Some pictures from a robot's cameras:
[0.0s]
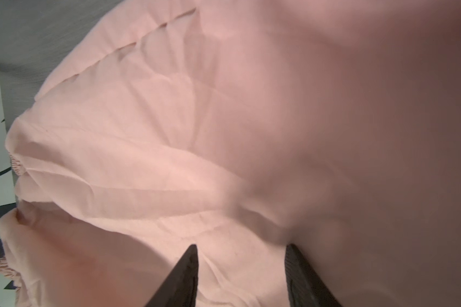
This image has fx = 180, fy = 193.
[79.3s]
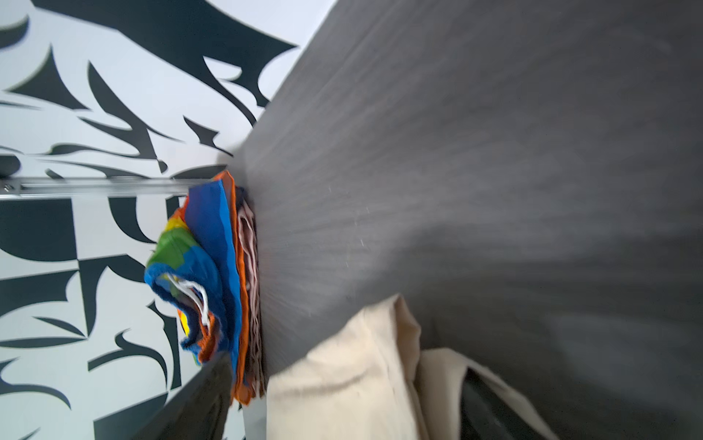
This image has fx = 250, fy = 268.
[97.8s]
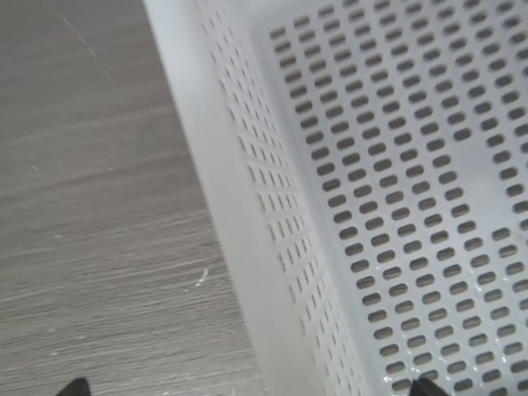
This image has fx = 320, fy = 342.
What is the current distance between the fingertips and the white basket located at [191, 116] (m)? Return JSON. {"answer_m": 0.080}
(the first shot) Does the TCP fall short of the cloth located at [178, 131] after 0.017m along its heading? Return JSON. {"answer": true}
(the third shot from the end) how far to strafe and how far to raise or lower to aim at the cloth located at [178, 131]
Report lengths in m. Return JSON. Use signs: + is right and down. {"right_m": -0.036, "down_m": -0.050}
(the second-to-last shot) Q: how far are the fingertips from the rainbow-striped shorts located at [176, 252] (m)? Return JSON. {"answer_m": 0.370}
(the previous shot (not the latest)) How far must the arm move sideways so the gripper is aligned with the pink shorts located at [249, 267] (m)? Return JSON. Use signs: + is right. {"right_m": -0.130}
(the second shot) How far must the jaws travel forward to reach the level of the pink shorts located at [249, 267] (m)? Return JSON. {"answer_m": 0.240}
